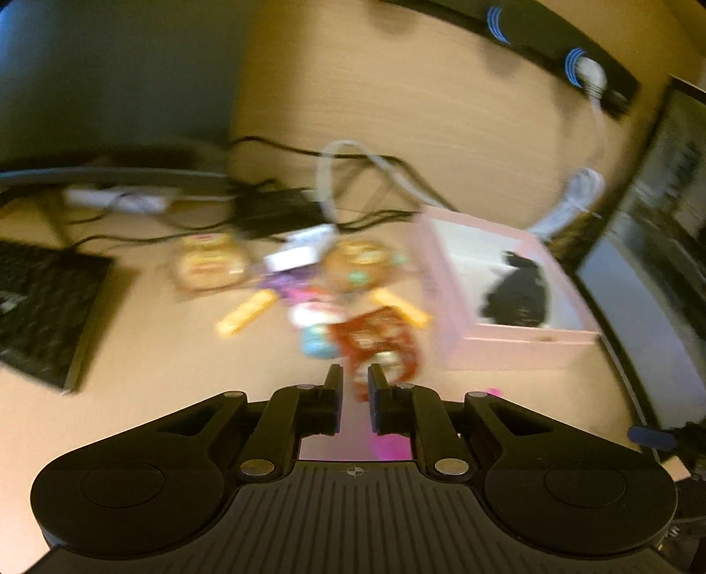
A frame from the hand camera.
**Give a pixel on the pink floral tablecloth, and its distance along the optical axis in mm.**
pink floral tablecloth not found

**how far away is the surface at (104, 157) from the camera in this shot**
238 mm

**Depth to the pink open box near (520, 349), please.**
305 mm

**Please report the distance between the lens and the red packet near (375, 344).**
289 mm

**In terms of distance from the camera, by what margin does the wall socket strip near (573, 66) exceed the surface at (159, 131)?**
49 mm

